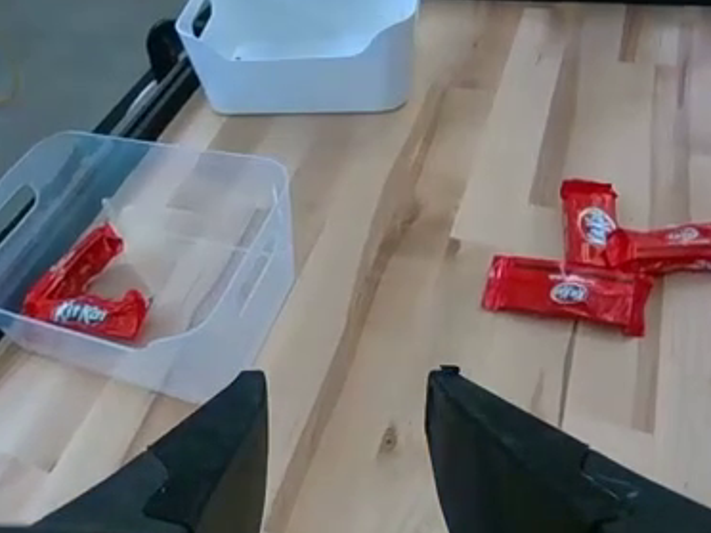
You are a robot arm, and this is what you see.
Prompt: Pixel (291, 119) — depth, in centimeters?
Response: 54 cm

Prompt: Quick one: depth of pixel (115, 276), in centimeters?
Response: 43 cm

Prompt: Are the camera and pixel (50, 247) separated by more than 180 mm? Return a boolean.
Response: true

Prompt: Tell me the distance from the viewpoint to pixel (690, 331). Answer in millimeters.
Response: 367 mm

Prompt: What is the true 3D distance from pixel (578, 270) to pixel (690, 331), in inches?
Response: 3 in

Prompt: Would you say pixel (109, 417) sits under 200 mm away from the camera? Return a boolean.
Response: false

